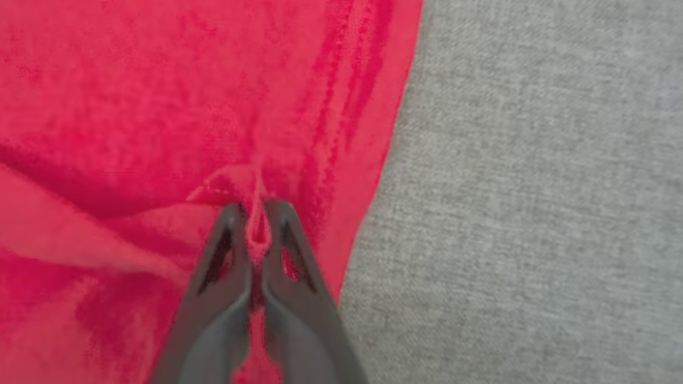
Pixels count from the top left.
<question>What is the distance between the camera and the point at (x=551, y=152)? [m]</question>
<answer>About 0.131 m from the camera.</answer>
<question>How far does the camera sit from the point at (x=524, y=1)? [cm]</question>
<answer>Roughly 13.2 cm from the viewpoint.</answer>
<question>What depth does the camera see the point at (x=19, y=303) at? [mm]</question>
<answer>Estimated at 113 mm.</answer>
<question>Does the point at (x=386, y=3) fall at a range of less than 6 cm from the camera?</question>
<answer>no</answer>
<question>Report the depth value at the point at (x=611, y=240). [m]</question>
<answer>Roughly 0.133 m.</answer>
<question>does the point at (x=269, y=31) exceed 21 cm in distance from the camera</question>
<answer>no</answer>
